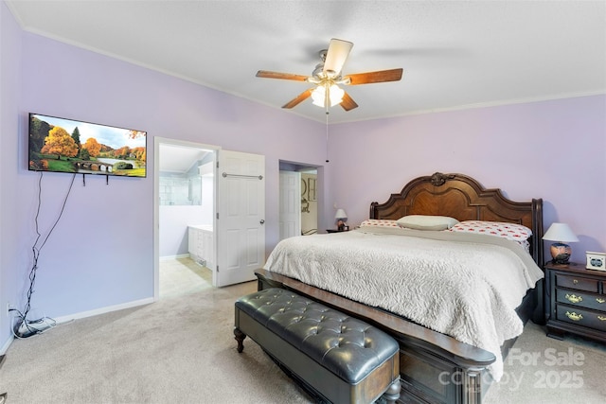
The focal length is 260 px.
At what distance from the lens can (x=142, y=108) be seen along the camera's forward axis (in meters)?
3.16

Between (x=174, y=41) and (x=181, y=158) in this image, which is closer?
(x=174, y=41)

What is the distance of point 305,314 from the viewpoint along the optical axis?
1859 millimetres

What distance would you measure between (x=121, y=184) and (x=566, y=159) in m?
5.35

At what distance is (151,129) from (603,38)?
4.64m

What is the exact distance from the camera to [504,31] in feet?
7.31

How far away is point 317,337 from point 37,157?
3081 millimetres

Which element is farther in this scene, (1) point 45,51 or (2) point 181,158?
(2) point 181,158

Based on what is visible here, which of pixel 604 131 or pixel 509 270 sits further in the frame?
pixel 604 131

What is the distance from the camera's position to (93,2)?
2.11 meters

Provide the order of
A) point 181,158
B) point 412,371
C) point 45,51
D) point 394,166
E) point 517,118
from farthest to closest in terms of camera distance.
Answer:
point 181,158
point 394,166
point 517,118
point 45,51
point 412,371

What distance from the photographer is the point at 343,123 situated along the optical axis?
5.14 metres

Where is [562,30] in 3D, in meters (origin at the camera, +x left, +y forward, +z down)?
(-2.19, 2.18, -1.44)

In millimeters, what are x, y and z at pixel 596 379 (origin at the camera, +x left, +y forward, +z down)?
(-2164, 1911, 1315)

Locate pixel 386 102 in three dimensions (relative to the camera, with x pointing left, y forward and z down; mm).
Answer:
(-1288, 3977, -1528)

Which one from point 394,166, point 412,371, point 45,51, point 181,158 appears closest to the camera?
point 412,371

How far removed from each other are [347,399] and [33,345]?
2734mm

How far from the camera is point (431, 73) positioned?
3023mm

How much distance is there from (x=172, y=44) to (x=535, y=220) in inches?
181

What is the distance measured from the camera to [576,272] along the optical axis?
2.50 meters

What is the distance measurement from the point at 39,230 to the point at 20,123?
1.03 metres

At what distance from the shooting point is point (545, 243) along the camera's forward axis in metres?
3.21

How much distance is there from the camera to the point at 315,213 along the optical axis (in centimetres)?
755
